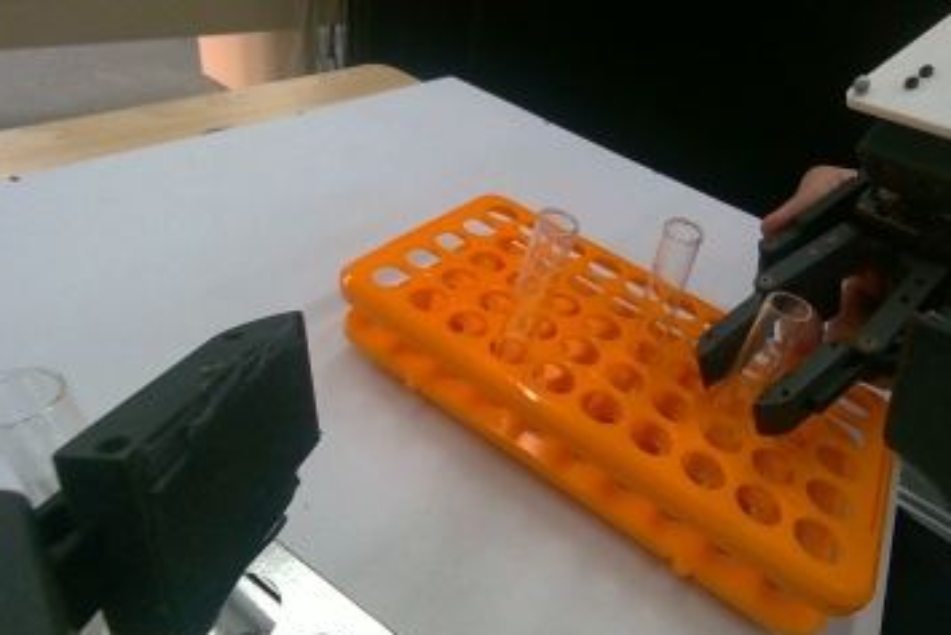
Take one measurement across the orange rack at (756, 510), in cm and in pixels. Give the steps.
Physical size ≈ 24.1 cm
Edges: (387, 244), (881, 546)
Size in the image = √((881 − 387)² + (546 − 244)²) = 579 px
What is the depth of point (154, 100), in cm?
183.1
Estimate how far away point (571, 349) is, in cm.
26.1
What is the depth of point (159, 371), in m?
0.258
